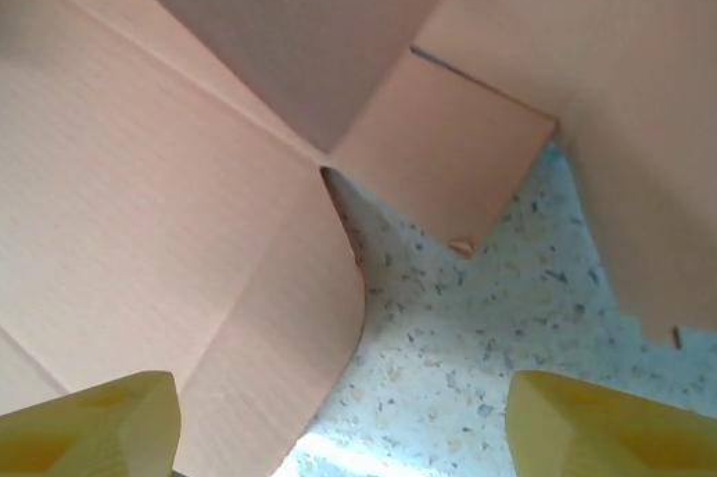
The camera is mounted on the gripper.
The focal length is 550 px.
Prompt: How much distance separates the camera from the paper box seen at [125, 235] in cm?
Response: 16.9 cm

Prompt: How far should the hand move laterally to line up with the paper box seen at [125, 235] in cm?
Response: left: 6.6 cm

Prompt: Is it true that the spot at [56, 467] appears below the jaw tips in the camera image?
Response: yes

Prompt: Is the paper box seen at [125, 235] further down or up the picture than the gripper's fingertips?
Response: up

